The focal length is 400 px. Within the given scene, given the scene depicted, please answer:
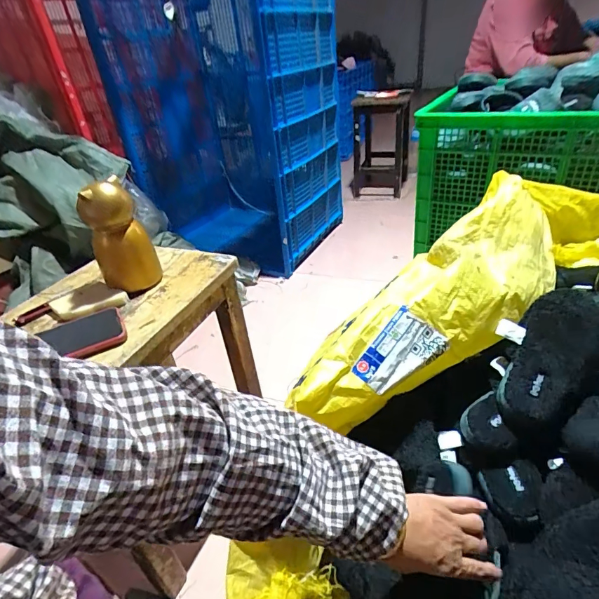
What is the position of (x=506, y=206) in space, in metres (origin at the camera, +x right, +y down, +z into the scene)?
(0.356, -0.160, 0.688)

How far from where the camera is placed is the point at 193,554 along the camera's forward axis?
701mm

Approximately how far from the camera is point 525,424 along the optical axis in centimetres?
55.9

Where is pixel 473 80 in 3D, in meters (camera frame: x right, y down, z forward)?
(0.477, -0.602, 1.097)

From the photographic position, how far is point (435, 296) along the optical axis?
1.980 feet

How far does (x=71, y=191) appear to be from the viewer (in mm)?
1366

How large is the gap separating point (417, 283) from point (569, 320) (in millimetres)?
224

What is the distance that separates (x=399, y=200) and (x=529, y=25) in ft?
3.078

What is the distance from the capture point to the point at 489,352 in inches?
25.89

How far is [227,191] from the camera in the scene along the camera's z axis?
2.166m

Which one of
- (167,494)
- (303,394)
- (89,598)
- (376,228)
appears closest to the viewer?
(167,494)

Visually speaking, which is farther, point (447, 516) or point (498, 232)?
point (498, 232)

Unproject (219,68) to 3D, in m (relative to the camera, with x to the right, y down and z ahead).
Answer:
(-0.386, -1.110, 1.918)

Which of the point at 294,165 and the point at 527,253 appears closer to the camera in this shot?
the point at 527,253

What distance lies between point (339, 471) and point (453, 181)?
0.980m

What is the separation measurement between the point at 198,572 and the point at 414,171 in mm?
2322

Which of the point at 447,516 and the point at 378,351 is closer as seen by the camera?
the point at 447,516

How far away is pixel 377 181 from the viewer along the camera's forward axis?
2.121 metres

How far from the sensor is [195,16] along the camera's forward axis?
184.9 centimetres

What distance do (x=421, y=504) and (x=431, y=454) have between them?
6.13 inches

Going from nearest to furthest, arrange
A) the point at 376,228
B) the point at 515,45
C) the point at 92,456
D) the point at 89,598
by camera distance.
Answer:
the point at 92,456
the point at 89,598
the point at 515,45
the point at 376,228

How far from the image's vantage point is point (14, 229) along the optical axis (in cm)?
135.1

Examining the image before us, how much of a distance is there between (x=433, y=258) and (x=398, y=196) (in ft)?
4.646
